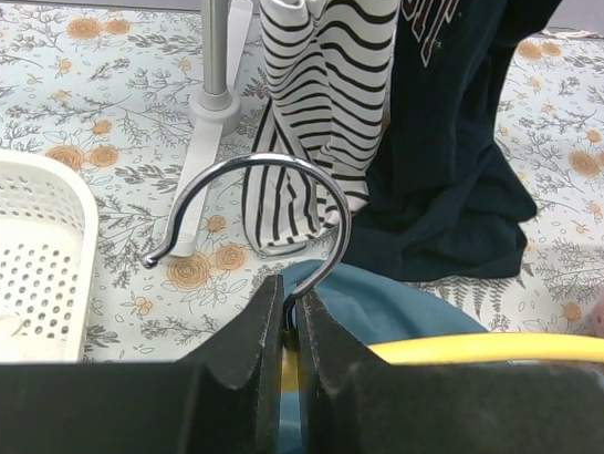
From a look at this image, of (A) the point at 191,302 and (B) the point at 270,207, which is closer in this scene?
(A) the point at 191,302

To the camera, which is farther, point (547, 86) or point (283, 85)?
point (547, 86)

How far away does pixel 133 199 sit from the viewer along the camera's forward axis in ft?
1.429

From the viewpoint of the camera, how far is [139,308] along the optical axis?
38.5cm

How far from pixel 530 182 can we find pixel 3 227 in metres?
0.568

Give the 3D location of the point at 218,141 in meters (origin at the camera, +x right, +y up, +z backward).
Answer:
(-0.088, 0.090, -0.460)

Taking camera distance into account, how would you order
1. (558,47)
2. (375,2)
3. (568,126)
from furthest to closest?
(558,47) → (568,126) → (375,2)

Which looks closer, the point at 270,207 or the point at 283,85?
the point at 283,85

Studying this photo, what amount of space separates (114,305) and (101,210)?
10.0 centimetres

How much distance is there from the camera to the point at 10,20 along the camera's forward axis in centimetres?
52.9

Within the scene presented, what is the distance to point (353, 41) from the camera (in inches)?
10.45

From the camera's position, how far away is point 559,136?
56.6 centimetres

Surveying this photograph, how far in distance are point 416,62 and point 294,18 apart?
133 mm

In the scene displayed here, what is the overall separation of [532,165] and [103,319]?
0.510 meters

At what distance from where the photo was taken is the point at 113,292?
388mm

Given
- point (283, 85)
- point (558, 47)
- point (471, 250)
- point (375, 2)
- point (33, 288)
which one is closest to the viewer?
point (375, 2)

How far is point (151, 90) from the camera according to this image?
1.661 ft

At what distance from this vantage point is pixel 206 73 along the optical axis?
43.4cm

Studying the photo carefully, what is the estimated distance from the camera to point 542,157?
54.4 cm

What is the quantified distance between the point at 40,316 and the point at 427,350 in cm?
34.7

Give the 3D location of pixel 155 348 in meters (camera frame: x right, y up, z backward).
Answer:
(-0.127, -0.105, -0.371)

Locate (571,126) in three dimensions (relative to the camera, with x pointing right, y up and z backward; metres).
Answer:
(0.356, 0.132, -0.578)

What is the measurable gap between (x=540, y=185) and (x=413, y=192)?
0.218 meters
